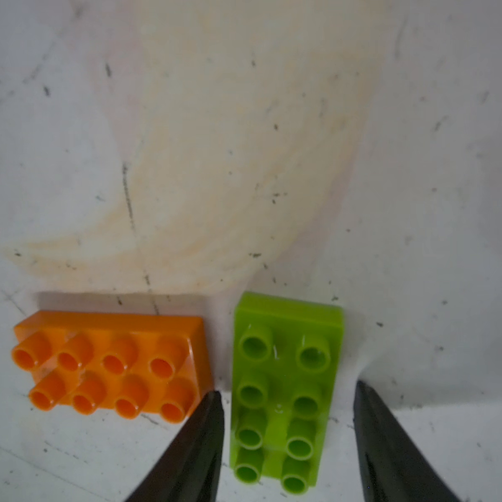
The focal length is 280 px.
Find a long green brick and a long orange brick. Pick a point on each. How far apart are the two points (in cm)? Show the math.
Long green brick: pixel (287, 344), depth: about 8.0 cm
Long orange brick: pixel (113, 365), depth: about 8.9 cm
Gap across the image: about 5.5 cm
Depth gap = 8.9 - 8.0 = 0.9 cm
Straight-line distance = sqrt(gap across the image^2 + depth gap^2) = sqrt(5.5^2 + 0.9^2) = 5.6 cm
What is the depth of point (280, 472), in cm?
9.5
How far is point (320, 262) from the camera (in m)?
0.082
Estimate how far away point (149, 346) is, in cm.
8.7
